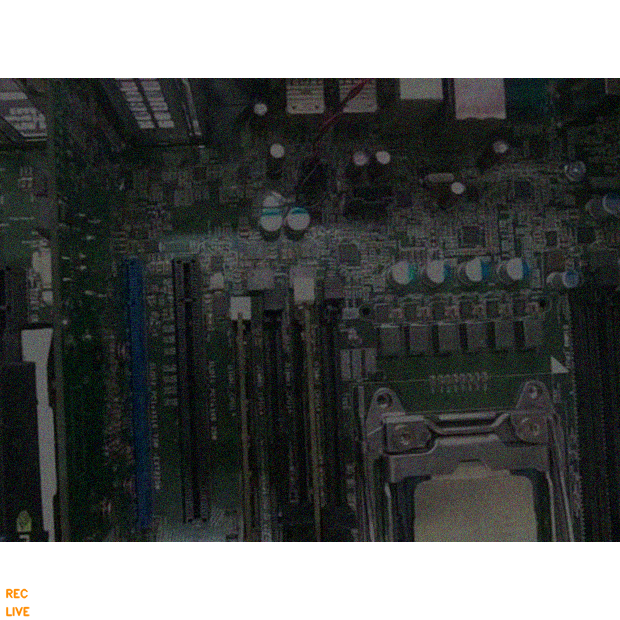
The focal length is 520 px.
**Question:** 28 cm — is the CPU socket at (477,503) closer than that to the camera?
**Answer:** Yes

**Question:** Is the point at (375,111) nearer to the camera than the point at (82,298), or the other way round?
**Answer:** point at (82,298)

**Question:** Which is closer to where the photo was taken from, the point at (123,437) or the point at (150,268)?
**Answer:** point at (123,437)

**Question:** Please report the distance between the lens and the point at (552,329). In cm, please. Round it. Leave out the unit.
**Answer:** 20

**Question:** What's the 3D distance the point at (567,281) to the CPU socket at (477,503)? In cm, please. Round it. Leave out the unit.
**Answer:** 8

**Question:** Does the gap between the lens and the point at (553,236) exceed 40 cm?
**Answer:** No

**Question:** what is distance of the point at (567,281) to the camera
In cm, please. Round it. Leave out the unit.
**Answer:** 19

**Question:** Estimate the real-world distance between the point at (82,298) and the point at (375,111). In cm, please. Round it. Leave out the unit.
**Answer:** 12

